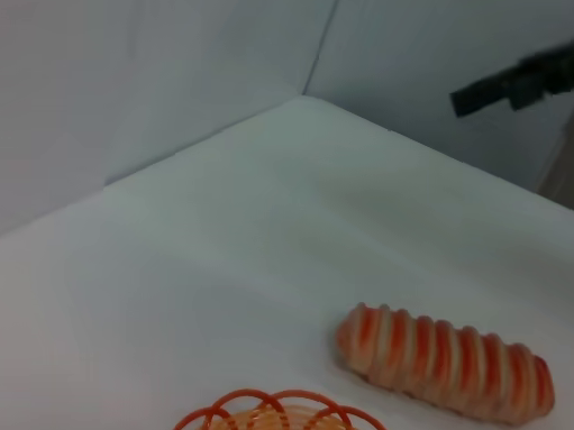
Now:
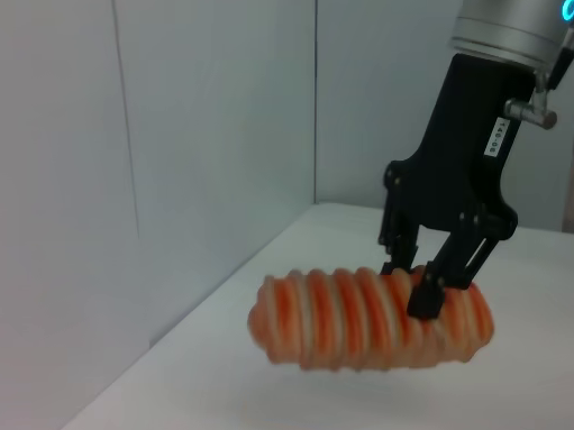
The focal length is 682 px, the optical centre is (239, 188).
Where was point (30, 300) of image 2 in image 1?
out of view
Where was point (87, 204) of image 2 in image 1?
[81, 13]
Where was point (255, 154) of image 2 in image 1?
[264, 23]
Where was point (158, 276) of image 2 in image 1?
[133, 117]
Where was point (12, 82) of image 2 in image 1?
out of view
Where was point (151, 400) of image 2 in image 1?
[94, 237]
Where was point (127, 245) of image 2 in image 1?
[111, 73]
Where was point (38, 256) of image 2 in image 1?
[16, 52]
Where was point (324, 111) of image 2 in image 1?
[344, 2]
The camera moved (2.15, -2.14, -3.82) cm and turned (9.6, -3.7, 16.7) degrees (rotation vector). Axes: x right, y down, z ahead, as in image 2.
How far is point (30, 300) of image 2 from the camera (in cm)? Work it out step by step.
Match in image 1: out of view, so can't triangulate
Estimated depth ≈ 49.5 cm
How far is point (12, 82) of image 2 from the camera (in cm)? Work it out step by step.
Match in image 1: out of view, so can't triangulate
Estimated depth ≈ 45.8 cm
